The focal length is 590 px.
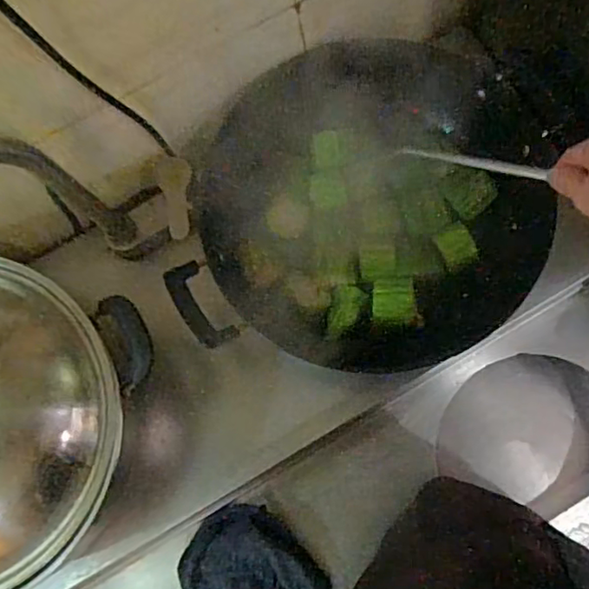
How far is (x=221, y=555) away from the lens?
74.1 cm

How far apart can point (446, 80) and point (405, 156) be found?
0.322ft

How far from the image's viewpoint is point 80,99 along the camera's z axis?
61.4cm

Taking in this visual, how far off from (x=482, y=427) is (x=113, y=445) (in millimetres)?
518

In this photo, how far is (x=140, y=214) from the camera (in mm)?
732

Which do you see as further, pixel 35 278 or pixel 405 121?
pixel 405 121

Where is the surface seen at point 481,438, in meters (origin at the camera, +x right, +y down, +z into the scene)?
(0.277, 0.215, 0.837)

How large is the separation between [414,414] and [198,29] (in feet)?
1.70

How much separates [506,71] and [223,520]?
637 millimetres

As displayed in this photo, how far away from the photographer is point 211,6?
58.5 cm

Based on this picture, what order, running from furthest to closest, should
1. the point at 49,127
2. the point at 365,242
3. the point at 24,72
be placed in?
the point at 365,242, the point at 49,127, the point at 24,72

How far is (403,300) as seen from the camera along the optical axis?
662mm

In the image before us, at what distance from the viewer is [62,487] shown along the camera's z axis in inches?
23.23

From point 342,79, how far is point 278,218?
186mm

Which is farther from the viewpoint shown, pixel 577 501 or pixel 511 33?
pixel 577 501

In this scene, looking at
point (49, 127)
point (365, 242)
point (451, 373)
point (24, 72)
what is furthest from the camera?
point (451, 373)

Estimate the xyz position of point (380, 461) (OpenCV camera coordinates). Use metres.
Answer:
(0.116, 0.226, 0.773)

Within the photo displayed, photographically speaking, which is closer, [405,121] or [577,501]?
[405,121]

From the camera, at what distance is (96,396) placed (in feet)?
1.98

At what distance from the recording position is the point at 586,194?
0.43m

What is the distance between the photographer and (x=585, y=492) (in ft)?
2.66

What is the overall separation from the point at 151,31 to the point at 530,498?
0.75 metres

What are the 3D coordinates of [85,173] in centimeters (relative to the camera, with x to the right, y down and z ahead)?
(-22.7, -13.1, 69.8)
